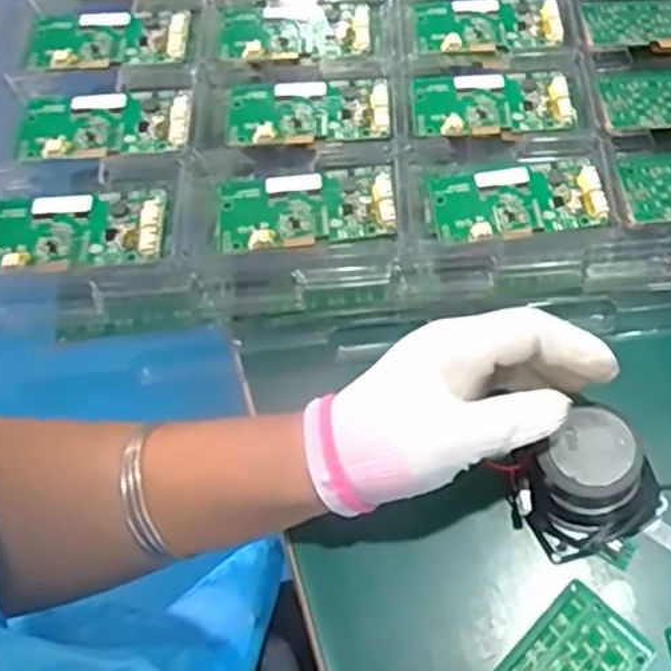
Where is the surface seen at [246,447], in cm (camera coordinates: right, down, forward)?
(-3.6, 4.8, 36.5)

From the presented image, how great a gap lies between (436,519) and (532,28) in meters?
0.32

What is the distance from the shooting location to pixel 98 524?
37.4 cm

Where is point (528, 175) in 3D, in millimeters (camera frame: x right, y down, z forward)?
(111, -92, 434)

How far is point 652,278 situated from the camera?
40.3 cm

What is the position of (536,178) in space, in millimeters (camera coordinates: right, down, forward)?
(115, -90, 431)

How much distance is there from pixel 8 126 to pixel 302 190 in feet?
0.57

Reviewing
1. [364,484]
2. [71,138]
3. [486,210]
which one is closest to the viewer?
[364,484]

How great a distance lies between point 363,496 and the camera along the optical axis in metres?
0.35

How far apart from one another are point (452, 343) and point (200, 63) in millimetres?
267

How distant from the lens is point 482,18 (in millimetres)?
498

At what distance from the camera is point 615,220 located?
1.318ft

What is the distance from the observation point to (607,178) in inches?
16.45

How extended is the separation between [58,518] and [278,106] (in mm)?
253

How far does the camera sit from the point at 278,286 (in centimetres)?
43.1

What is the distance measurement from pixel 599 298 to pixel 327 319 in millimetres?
148

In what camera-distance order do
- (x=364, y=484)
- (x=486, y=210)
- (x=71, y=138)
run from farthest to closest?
(x=71, y=138)
(x=486, y=210)
(x=364, y=484)

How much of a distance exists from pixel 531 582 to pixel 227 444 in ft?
0.55

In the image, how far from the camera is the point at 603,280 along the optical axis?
1.333 feet

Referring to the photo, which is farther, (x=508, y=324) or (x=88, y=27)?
(x=88, y=27)

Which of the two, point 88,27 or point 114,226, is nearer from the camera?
point 114,226

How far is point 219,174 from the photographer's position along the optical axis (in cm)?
46.3
